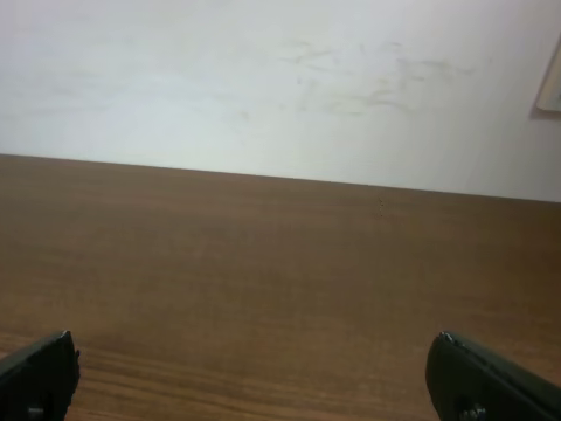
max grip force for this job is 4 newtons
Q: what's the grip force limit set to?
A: 4 newtons
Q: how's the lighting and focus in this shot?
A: it's a bit dim and slightly soft, with the upper part brighter than the lower part.
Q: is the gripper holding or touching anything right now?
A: no, there's nothing between the fingers.
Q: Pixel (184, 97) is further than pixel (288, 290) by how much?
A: Pixel (184, 97) sits 196 mm further back.
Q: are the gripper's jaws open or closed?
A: wide open
